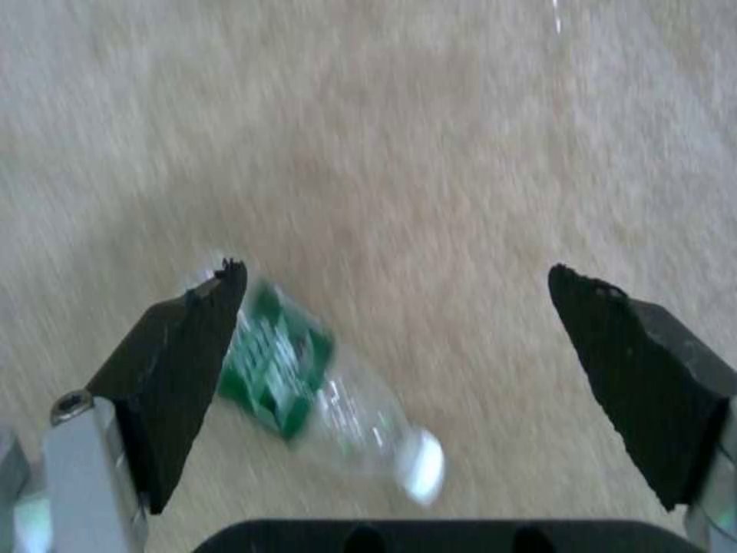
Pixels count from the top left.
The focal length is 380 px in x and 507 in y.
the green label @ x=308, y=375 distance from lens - 22.4 cm
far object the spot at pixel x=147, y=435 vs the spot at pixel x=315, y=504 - the spot at pixel x=315, y=504
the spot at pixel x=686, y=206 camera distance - 36.0 cm
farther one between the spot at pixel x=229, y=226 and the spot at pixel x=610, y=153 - the spot at pixel x=610, y=153
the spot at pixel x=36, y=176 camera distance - 22.1 cm
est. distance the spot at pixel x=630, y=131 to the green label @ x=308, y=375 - 36.0 cm
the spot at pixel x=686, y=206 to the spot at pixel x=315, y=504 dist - 39.8 cm
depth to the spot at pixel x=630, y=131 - 36.5 cm
